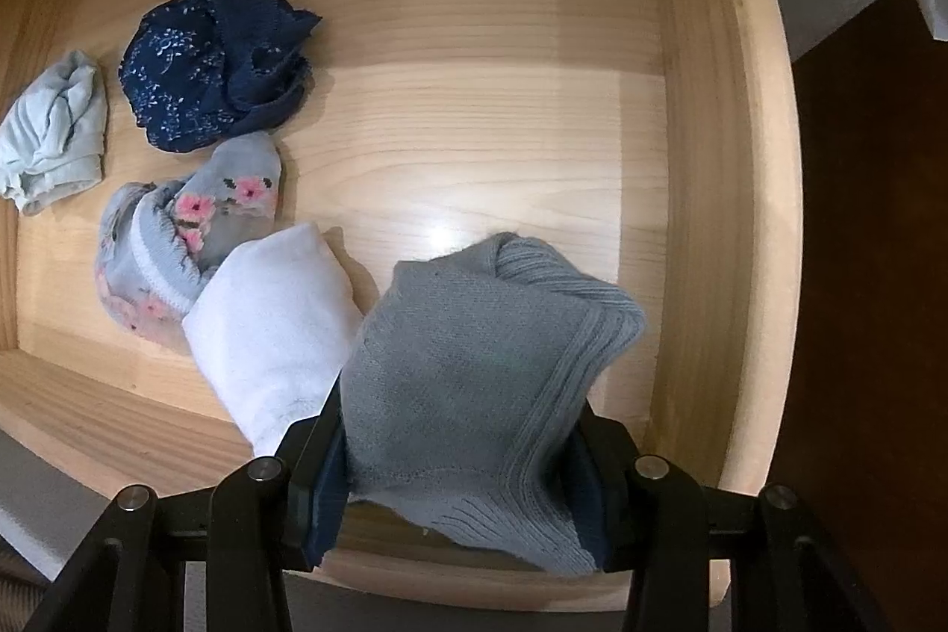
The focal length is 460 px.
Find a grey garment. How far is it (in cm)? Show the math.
Location: (475, 363)
Edge pixels: (348, 363), (579, 412)
Span in pixels = √((579 − 348)² + (412 − 363)²) = 236 px
Real span ≈ 4.8 cm
Distance = focal length × real span ÷ span in pixels = 460 × 4.8 ÷ 236 = 9.4 cm
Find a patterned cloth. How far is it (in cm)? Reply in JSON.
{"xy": [213, 66], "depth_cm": 15.1}
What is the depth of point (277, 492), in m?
0.070
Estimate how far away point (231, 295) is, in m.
0.141
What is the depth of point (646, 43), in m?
0.160
